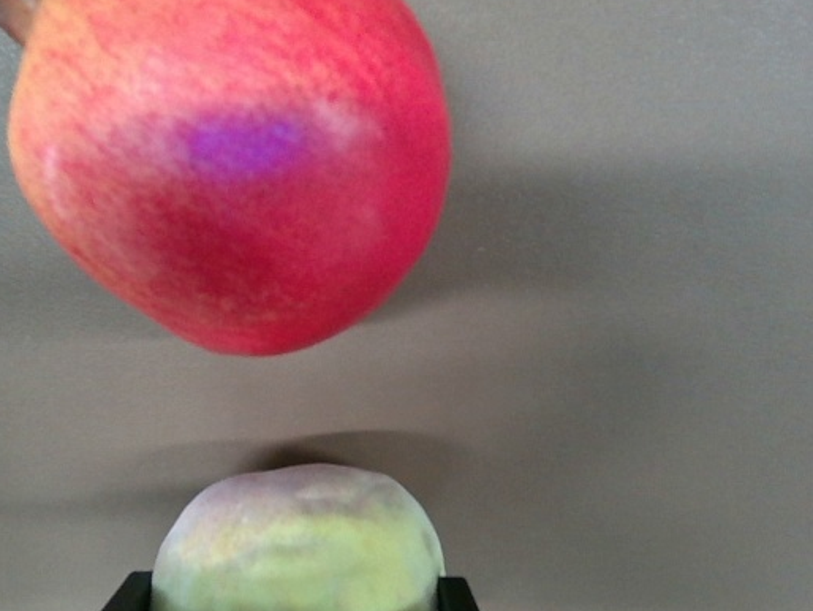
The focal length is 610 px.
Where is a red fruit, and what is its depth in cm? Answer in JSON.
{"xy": [234, 157], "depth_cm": 8.4}
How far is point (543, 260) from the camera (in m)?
0.161
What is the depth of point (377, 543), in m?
0.135
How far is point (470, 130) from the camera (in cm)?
14.9
